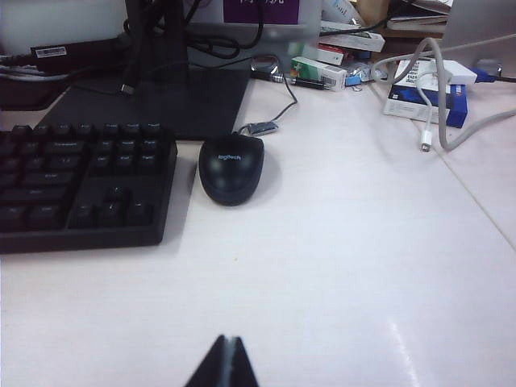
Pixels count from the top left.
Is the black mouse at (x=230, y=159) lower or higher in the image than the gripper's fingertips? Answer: higher
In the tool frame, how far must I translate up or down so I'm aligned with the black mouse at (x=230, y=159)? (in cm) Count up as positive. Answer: -5.2
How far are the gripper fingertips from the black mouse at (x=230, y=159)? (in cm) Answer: 24.4
